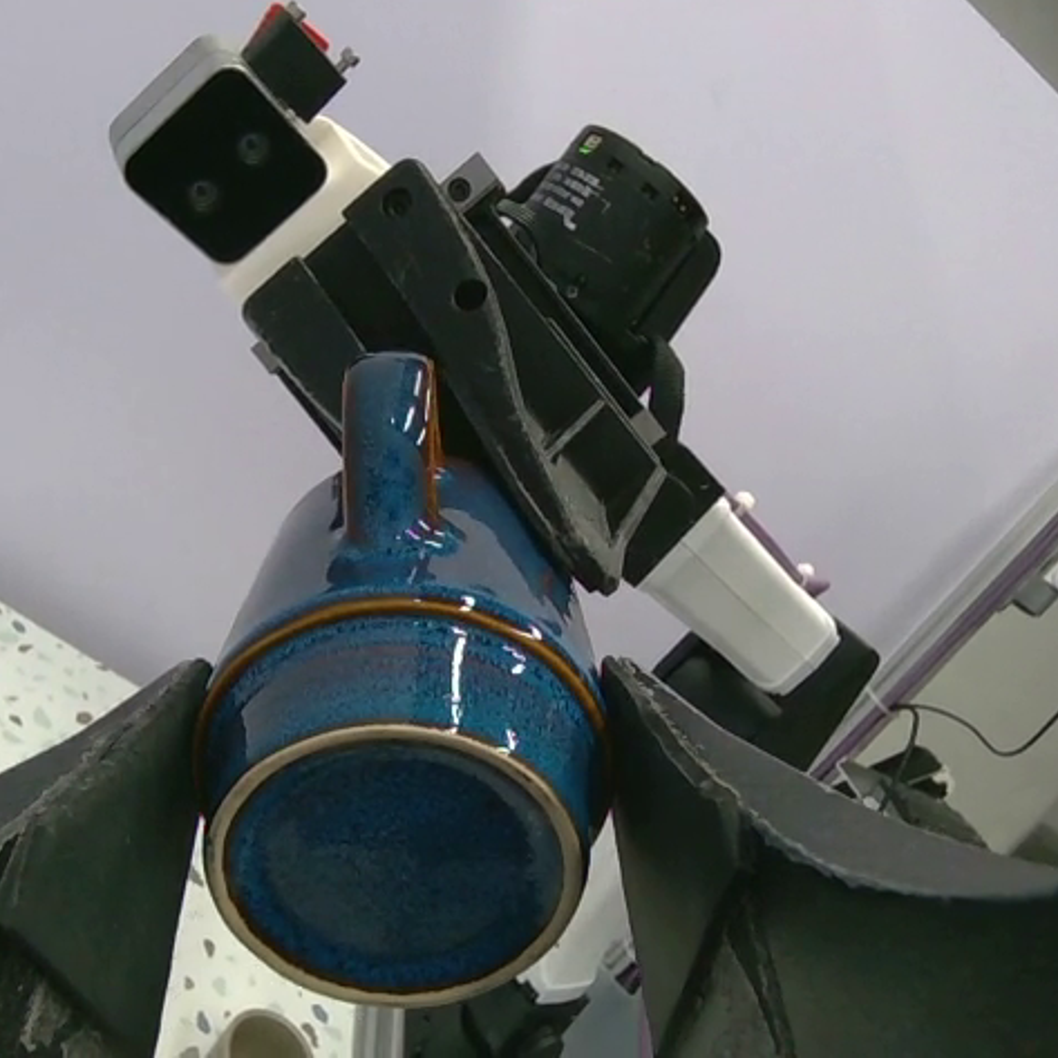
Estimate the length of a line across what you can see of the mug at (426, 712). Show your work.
True size ≈ 8.3 cm
Endpoints: (311, 986), (513, 508)
Size in pixels = √((513 − 311)² + (986 − 508)²) = 519 px
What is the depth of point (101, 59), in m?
0.723
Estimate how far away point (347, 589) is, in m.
0.121
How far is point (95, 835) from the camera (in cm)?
9.3
